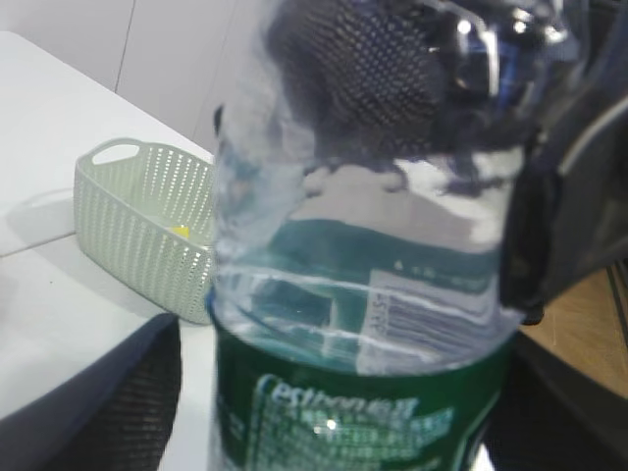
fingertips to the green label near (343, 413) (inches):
2
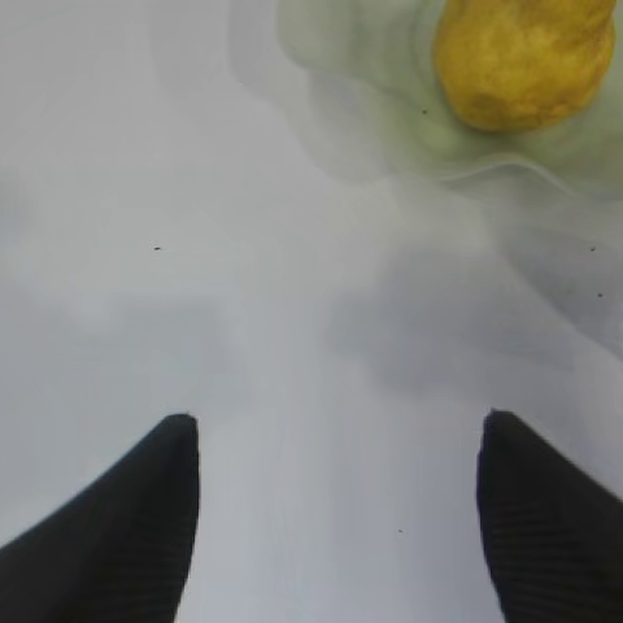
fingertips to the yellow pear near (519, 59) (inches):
8
